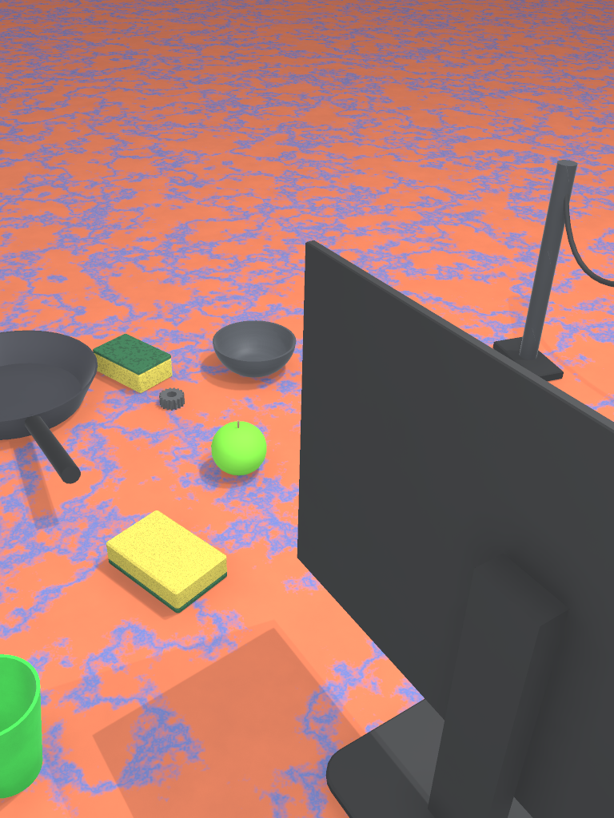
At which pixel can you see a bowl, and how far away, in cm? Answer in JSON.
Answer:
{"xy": [254, 347], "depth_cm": 127.2}

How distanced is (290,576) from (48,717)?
10.98 inches

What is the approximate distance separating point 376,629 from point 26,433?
0.587m

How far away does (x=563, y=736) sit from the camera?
533mm

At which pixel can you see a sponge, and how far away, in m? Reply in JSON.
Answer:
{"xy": [167, 561], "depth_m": 0.860}

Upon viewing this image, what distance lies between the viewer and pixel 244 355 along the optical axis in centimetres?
126.3

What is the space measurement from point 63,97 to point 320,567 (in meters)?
2.222

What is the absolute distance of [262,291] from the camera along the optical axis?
1.461m

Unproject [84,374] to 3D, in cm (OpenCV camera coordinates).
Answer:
(-31.9, -5.0, 118.3)

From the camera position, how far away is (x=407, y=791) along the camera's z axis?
678mm

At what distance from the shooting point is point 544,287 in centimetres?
118.8

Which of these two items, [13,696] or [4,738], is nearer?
[4,738]

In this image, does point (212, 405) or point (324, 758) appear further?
point (212, 405)

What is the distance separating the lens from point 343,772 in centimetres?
69.0

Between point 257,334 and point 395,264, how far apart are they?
419 mm

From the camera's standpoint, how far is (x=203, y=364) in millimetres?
1248

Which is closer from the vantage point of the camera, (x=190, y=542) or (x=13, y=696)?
(x=13, y=696)

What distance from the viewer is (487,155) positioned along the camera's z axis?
2.160m

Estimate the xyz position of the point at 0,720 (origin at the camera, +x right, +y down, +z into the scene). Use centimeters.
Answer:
(-26.2, 26.7, 70.5)
